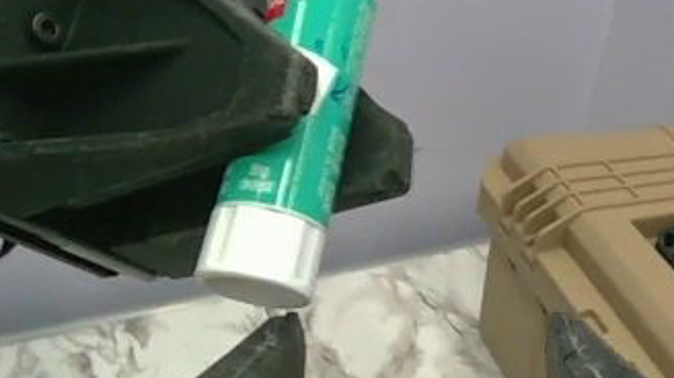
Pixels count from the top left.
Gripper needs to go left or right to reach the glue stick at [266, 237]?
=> left
